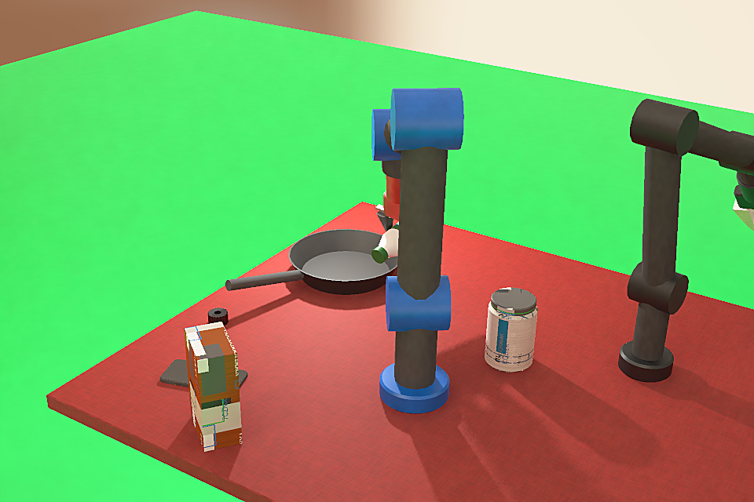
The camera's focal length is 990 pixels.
Out of the jar @ 510,329 and the pan @ 331,263, which is closer in?
=> the jar
How much depth separates the surface at 664,212 from the gear @ 217,315?
=> 30 cm
I'd like the distance from the camera to the surface at 674,222.
=> 161 cm
How far from the camera would you say the box @ 214,385 is?
=> 151 cm
What is the distance between the camera and the surface at 231,270?
=> 396 cm
